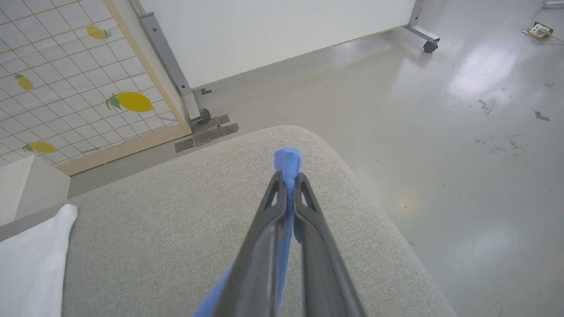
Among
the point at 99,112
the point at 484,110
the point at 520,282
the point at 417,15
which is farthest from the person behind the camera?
the point at 417,15

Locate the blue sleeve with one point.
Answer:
[287,159]

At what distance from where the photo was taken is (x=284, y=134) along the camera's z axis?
1.209ft

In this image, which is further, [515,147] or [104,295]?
[515,147]

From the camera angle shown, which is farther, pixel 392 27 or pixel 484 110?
pixel 392 27

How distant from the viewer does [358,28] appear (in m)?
1.015

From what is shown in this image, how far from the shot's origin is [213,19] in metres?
0.753

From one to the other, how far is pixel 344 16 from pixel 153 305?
3.726ft

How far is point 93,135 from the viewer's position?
709mm

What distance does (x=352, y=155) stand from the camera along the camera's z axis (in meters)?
0.750

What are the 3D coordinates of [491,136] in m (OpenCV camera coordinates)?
(0.741, -0.076, 0.743)

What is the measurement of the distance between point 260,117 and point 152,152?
442mm

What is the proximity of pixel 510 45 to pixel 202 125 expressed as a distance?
5.186 feet

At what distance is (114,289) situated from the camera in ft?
0.716

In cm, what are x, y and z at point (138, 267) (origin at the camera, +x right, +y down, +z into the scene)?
(-15.8, 11.9, 23.2)

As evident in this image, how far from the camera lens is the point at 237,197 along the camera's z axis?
0.283m

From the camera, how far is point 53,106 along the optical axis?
0.595m

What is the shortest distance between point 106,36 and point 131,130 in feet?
1.042
